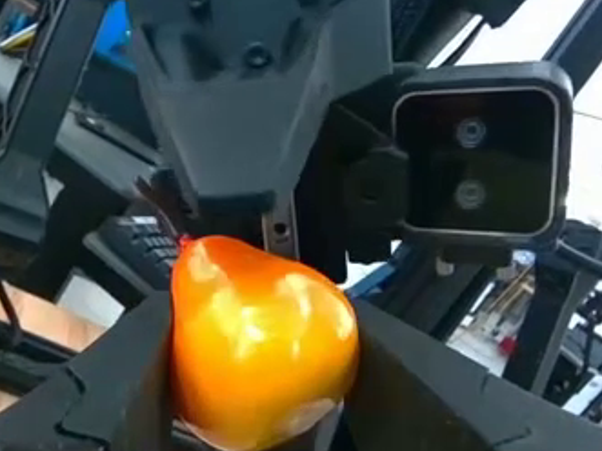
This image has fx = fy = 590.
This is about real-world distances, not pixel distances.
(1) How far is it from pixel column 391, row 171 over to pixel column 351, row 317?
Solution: About 8.1 cm, straight-line.
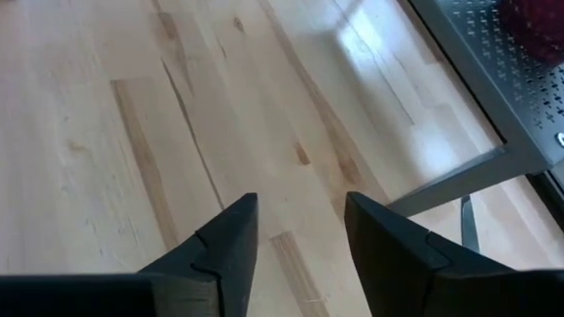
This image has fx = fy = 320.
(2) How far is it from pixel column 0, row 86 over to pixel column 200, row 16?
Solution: About 16.6 cm, straight-line.
